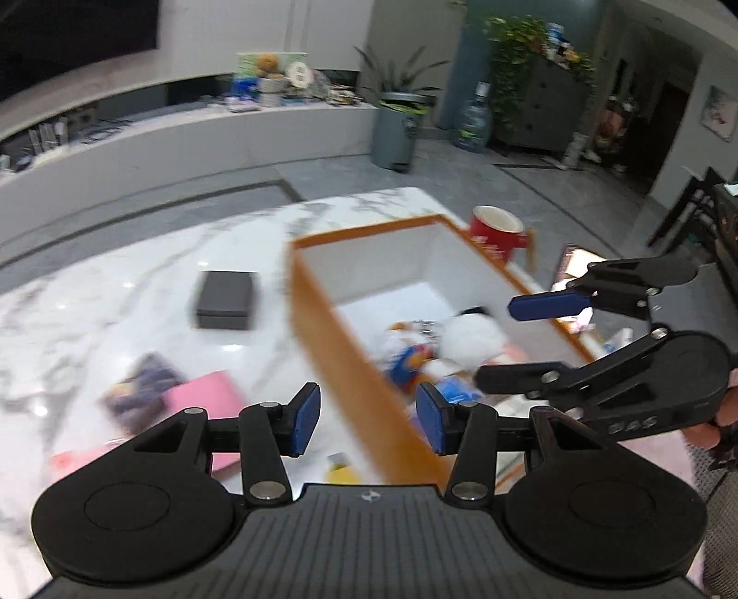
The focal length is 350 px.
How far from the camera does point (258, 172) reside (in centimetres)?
157.4

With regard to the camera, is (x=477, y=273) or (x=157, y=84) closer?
(x=477, y=273)

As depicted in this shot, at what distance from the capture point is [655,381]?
0.360ft

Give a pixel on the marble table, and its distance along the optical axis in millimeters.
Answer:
(92, 295), 383 millimeters

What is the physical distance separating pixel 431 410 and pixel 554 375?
3.40 inches

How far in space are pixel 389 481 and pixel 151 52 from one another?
189.8cm

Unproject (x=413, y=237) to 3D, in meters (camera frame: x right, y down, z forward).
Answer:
(0.055, -0.090, 0.435)

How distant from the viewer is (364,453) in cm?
31.3

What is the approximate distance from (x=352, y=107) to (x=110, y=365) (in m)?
1.770

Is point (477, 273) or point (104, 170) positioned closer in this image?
point (477, 273)

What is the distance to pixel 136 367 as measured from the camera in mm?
304

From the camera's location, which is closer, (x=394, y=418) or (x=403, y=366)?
(x=394, y=418)

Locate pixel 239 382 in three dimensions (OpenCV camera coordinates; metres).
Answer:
(-0.142, 0.082, 0.346)

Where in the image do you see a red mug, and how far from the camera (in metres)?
[496,235], 0.510 metres

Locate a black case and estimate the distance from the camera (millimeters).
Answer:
(226, 300), 380 millimeters

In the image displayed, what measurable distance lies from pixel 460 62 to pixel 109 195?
234.5 centimetres

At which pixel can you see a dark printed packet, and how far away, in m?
[139,392], 0.285 m

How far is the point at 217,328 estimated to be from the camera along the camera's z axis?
0.389 m

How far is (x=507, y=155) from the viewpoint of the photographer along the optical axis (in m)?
2.493

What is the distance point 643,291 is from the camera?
16.1cm

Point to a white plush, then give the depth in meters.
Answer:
[471, 337], 0.359 meters

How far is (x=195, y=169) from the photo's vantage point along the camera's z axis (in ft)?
4.699
